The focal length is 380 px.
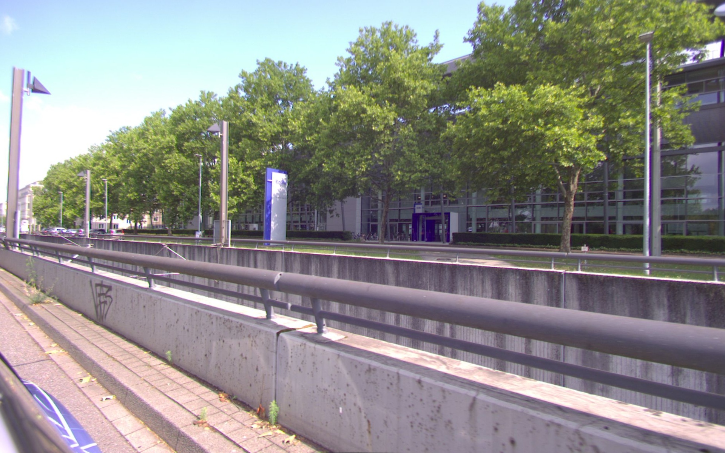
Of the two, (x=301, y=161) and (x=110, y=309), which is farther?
(x=301, y=161)

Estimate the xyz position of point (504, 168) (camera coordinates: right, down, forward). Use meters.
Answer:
(8.24, -3.07, 21.01)

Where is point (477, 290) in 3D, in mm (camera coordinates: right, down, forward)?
(3105, 1647, 9728)

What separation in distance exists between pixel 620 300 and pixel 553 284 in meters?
1.27

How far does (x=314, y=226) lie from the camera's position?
65.7 m

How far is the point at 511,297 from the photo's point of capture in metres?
9.12

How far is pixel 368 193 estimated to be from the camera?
2814 centimetres

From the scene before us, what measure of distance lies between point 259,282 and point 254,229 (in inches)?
2439

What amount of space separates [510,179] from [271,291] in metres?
14.0

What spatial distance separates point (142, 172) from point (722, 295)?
5972cm

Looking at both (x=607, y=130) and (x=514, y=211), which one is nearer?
(x=607, y=130)

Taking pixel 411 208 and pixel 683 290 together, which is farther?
pixel 411 208

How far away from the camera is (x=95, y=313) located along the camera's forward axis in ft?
17.4

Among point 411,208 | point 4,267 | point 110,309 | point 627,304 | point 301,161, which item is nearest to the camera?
point 110,309

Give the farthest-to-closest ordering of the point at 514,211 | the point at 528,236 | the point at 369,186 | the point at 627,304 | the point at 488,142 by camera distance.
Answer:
the point at 514,211 → the point at 528,236 → the point at 369,186 → the point at 488,142 → the point at 627,304

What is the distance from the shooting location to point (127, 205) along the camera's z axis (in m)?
55.2

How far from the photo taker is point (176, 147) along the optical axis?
4219 centimetres

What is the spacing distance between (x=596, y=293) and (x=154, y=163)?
5905 cm

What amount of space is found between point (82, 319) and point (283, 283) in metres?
9.57

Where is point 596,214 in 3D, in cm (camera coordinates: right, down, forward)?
(1305, -57, 2053)

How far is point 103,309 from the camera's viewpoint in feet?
16.8

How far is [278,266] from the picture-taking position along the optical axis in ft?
50.1

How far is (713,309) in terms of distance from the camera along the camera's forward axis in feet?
22.2
